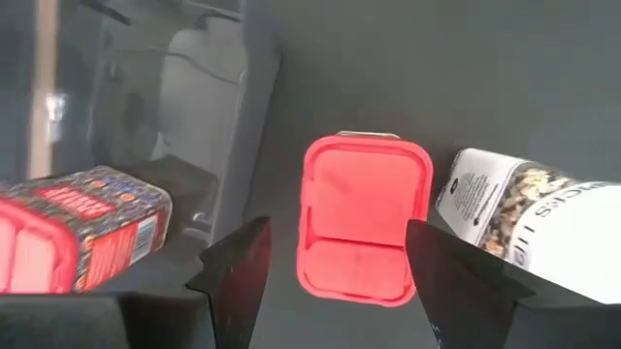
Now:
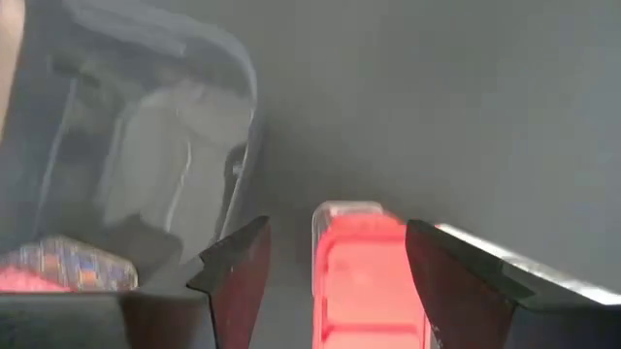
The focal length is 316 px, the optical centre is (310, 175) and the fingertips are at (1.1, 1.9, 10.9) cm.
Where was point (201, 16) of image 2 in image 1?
out of view
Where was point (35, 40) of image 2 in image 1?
out of view
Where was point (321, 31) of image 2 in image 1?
out of view
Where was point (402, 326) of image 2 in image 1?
[389, 245]
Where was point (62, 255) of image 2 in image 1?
[107, 182]
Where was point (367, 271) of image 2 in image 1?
[356, 182]
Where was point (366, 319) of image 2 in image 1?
[352, 233]
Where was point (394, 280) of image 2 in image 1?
[385, 193]
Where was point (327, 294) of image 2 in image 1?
[312, 204]
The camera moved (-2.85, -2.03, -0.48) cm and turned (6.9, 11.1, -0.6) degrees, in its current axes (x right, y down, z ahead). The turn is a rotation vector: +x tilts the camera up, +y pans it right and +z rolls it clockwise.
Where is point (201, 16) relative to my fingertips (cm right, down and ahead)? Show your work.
Match in image 1: out of view, so can't triangulate
Depth by eye ≈ 19.7 cm
Right of the camera = (x - centre x) * depth / focal length = (201 - 310) * 19.7 / 316 = -6.8 cm
Down from the camera = (y - centre y) * depth / focal length = (16 - 175) * 19.7 / 316 = -9.9 cm
Offset = (right, down, depth) - fingertips = (-6.8, -9.9, 19.7) - (1.1, 1.9, 10.9) = (-7.9, -11.8, 8.8) cm
Would the fingertips close on that exact spot? no
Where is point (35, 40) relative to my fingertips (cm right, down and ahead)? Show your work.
Match in image 1: out of view, so can't triangulate
Depth by eye ≈ 19.7 cm
Right of the camera ≈ -17.4 cm
Down from the camera ≈ -8.5 cm
Offset = (right, down, depth) - fingertips = (-17.4, -8.5, 19.7) - (1.1, 1.9, 10.9) = (-18.5, -10.4, 8.8) cm
Would the fingertips close on that exact spot? no
